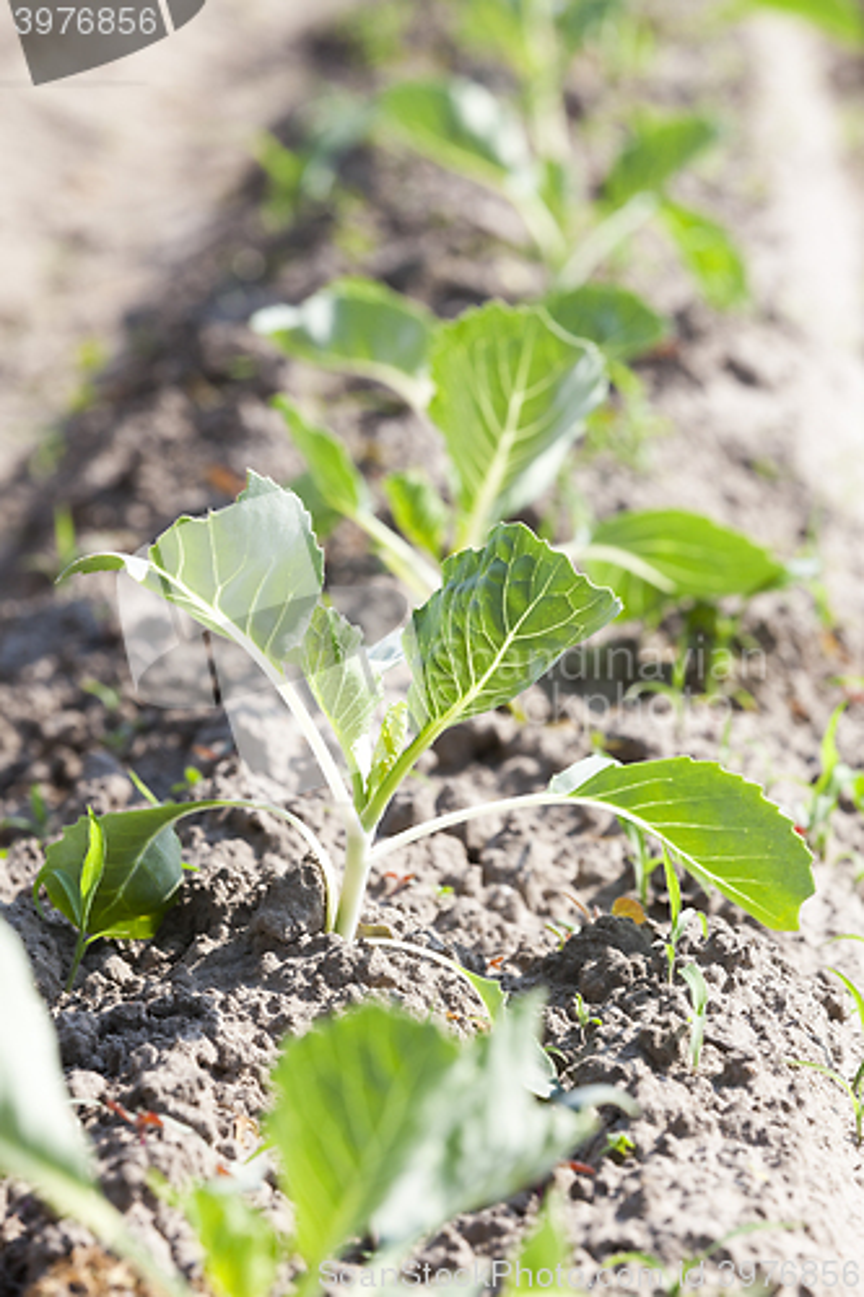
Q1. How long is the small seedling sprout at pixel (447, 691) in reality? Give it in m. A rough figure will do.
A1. Maybe 0.23 m.

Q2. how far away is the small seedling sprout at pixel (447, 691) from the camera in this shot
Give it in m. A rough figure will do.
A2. I'd say 0.52 m.

